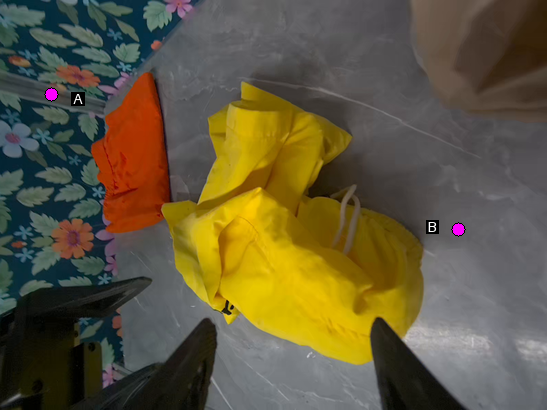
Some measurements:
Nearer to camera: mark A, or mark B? mark B
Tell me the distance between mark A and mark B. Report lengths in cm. 98.1 centimeters
